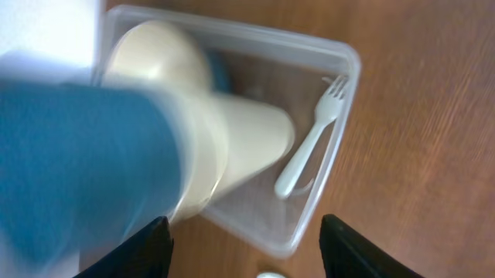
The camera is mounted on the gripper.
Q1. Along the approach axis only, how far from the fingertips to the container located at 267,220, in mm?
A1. 187 mm

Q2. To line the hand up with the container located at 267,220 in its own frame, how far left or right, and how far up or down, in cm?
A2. 2.6 cm to the right and 17.7 cm down

